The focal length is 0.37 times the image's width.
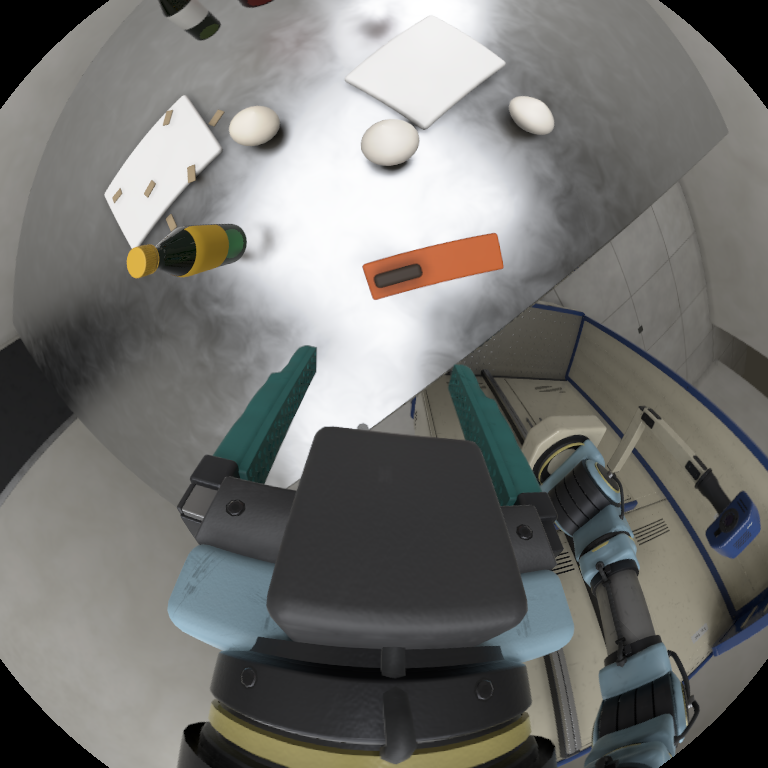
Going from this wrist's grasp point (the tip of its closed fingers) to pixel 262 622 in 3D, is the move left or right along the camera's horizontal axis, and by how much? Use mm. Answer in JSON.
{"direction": "left", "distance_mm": 21}

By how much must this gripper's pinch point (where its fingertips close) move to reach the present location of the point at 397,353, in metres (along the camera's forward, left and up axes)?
(0.231, -0.019, 0.033)

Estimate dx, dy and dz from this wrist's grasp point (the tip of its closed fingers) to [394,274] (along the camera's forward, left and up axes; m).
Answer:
(0.153, -0.012, 0.120)

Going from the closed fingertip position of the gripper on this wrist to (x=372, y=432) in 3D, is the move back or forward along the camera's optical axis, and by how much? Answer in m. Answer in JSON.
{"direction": "back", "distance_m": 0.118}

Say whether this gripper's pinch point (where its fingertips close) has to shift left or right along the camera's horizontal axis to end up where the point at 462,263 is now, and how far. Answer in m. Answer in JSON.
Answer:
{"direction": "right", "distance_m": 0.099}

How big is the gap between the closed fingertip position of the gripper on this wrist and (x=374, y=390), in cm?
26.2

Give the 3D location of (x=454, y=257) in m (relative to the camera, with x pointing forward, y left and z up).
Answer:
(0.324, -0.088, 0.158)

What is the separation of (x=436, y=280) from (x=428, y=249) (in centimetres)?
4.1

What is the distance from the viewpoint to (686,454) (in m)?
0.316

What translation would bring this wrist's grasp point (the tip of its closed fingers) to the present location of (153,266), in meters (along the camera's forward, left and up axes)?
(0.004, 0.198, 0.091)

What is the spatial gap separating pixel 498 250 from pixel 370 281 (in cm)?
17.1

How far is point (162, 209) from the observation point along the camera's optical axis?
0.879ft

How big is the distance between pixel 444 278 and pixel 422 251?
1.75 inches

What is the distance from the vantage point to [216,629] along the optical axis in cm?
2.9

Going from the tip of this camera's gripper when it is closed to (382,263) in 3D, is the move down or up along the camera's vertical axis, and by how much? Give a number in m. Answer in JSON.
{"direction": "up", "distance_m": 0.139}

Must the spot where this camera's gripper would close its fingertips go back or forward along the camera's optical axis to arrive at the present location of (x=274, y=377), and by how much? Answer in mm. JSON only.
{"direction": "back", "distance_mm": 44}

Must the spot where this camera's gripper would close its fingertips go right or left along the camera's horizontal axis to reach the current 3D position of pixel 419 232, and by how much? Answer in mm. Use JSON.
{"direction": "right", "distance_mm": 44}

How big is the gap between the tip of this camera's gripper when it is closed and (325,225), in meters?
0.247

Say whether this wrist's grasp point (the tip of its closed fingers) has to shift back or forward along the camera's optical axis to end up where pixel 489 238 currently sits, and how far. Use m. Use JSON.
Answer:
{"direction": "forward", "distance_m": 0.141}

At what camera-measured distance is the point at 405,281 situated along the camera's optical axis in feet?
1.120
